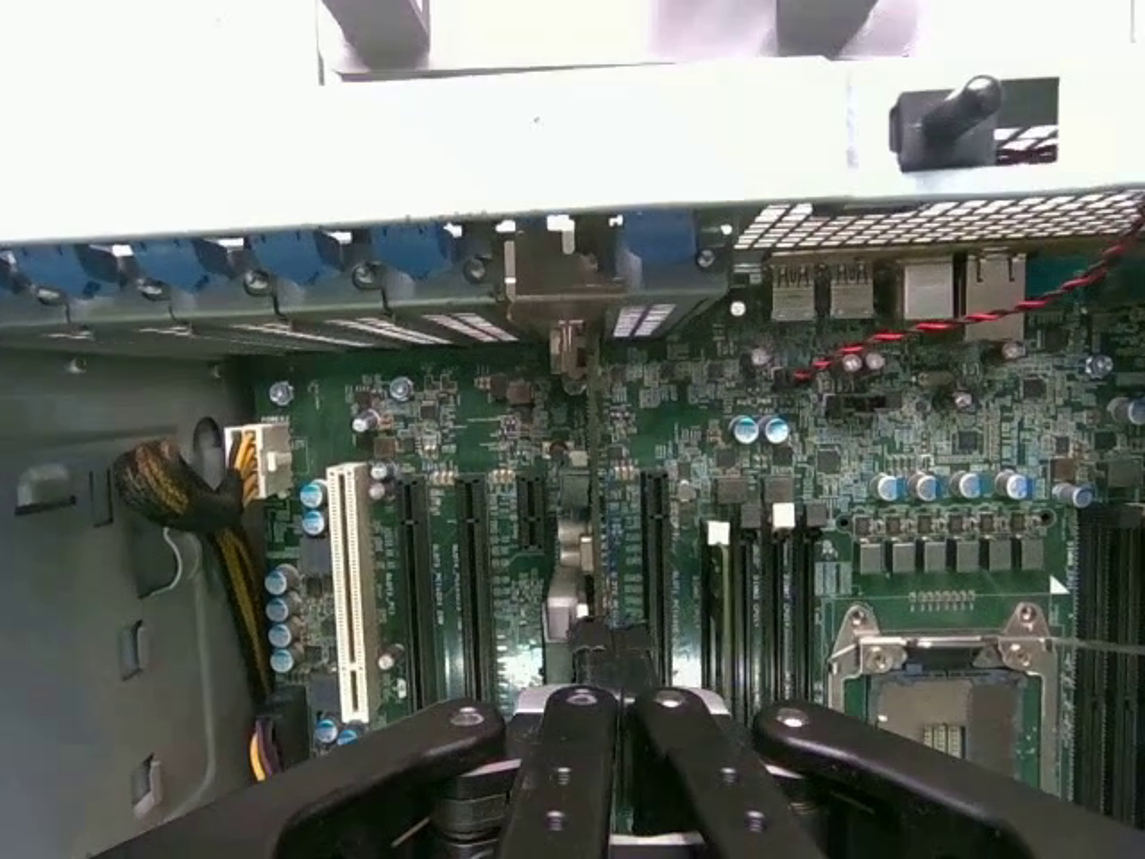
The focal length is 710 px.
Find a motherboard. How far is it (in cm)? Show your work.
Location: (852, 535)
Edges: (265, 522), (1124, 531)
Size in the image = sqrt((1124 - 265)^2 + (531 - 522)^2) = 859 px
Actual size ≈ 28.6 cm
Distance = focal length * actual size / size in the image = 710 * 28.6 / 859 = 23.6 cm
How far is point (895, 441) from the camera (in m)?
0.231
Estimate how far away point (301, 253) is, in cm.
11.6
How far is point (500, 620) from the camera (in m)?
0.241
